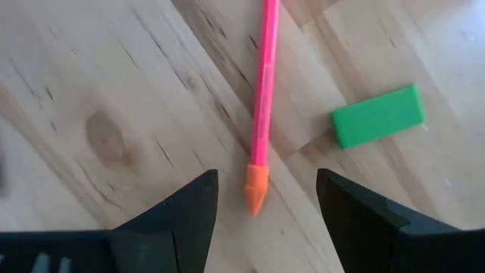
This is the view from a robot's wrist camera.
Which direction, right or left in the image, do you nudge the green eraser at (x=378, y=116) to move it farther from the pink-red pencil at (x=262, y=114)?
right
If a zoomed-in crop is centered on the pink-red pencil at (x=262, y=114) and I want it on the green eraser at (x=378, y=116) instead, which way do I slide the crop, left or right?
right
